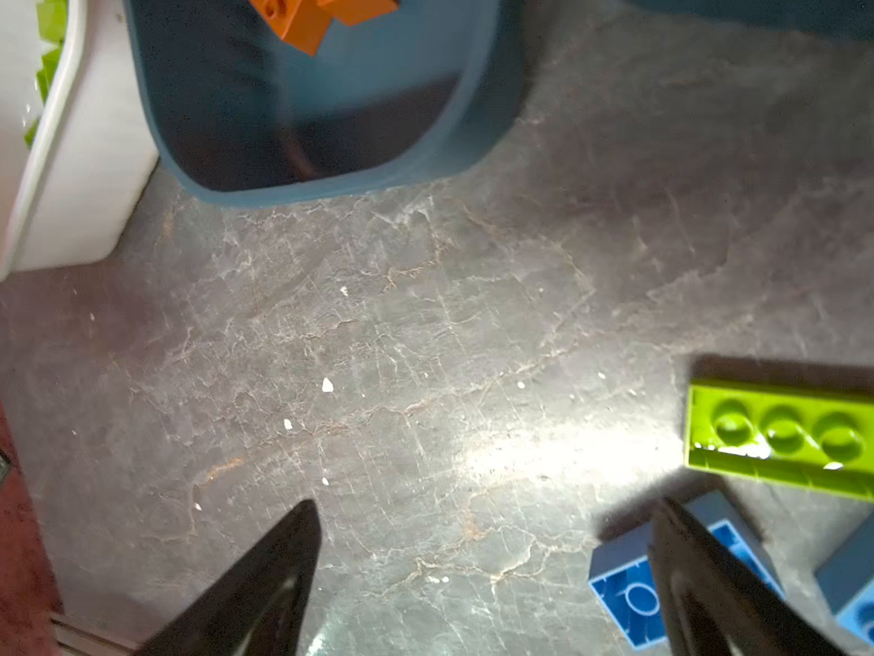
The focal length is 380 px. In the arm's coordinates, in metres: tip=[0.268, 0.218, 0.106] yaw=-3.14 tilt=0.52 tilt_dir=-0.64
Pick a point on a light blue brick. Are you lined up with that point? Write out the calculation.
Light blue brick: at (621, 581)
Where the gripper would land: (560, 390)
Error right in the picture: about 0.033 m
Error up in the picture: about -0.068 m
Picture right, in the arm's axes = (cos(yaw), sin(yaw)) = (cos(-3.14), sin(-3.14)) = (-1.000, -0.002)
Picture up, in the arm's axes = (-sin(yaw), cos(yaw)) = (0.002, -1.000)
Move = error right * picture right + error up * picture up = 0.033 * (-1.000, -0.002) + (-0.068) * (0.002, -1.000) = (-0.033, 0.068) m
Target = tip + move = (0.268, 0.218) + (-0.033, 0.068) = (0.235, 0.286) m
Length of the move = sqrt((-0.033)^2 + 0.068^2) = 0.076 m
Lined up (within 0.02 m)? 0.076 >= 0.02, so no
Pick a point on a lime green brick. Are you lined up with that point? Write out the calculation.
Lime green brick: at (810, 440)
Where the gripper would land: (560, 390)
Error right in the picture: about 0.092 m
Error up in the picture: about -0.001 m
Picture right, in the arm's axes = (cos(yaw), sin(yaw)) = (cos(-3.14), sin(-3.14)) = (-1.000, -0.002)
Picture up, in the arm's axes = (-sin(yaw), cos(yaw)) = (0.002, -1.000)
Move = error right * picture right + error up * picture up = 0.092 * (-1.000, -0.002) + (-0.001) * (0.002, -1.000) = (-0.092, 0.001) m
Target = tip + move = (0.268, 0.218) + (-0.092, 0.001) = (0.176, 0.219) m
Length of the move = sqrt((-0.092)^2 + 0.001^2) = 0.092 m
Lined up (within 0.02 m)? 0.092 >= 0.02, so no
